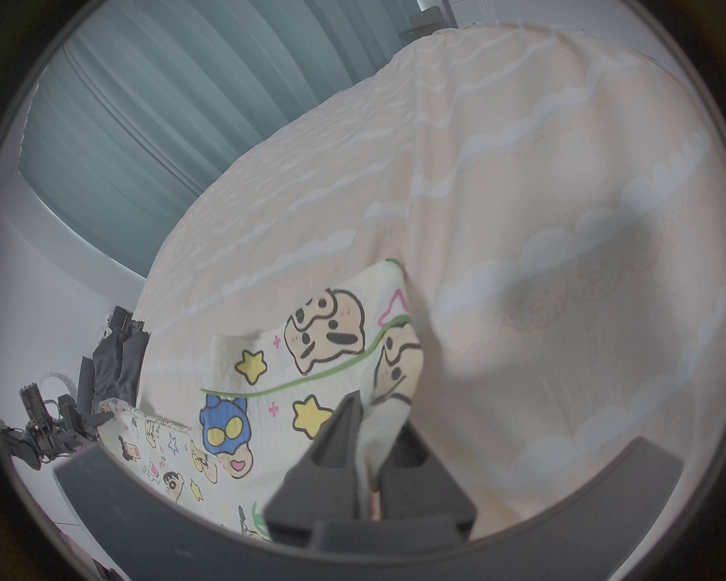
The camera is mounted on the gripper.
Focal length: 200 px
Which is closer to the camera if you compare the point at (274, 299) and the point at (540, 277)? Of the point at (274, 299) and the point at (540, 277), the one in front from the camera's view is the point at (540, 277).
Which is farther away in this picture, the point at (200, 364) or the point at (466, 193)? Comparing the point at (200, 364) with the point at (466, 193), the object at greater depth is the point at (200, 364).
Please tell me the depth of the point at (309, 168) as seen from the camera. The depth at the point at (309, 168) is 0.235 m.
Could you estimate how far the point at (351, 357) is from the camera? The point at (351, 357) sits 0.089 m from the camera.
Guess how far the point at (215, 277) is from the lens. The distance from the camera to the point at (215, 277) is 0.214 m.
